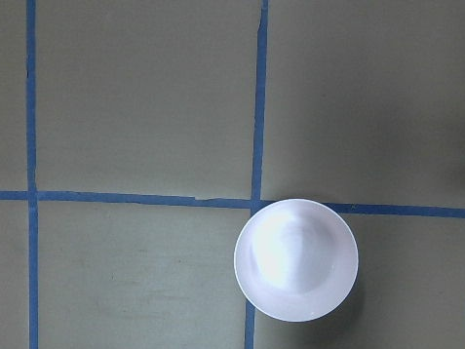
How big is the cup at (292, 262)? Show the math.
Actual size: about 12.1 cm
Opposite edges: (252, 303), (339, 216)
Size in the image = sqrt((339 - 252)^2 + (303 - 216)^2) = 123 px
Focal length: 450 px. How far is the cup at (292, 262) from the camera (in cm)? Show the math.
Distance from the camera = focal length * actual size / size in the image = 450 * 12.1 / 123 = 44.3 cm
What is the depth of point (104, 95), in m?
0.46
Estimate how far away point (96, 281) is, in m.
0.49
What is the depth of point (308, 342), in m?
0.48
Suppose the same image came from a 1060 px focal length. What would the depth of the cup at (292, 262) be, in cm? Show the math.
Distance from the camera = focal length * actual size / size in the image = 1060 * 12.1 / 123 = 104.3 cm
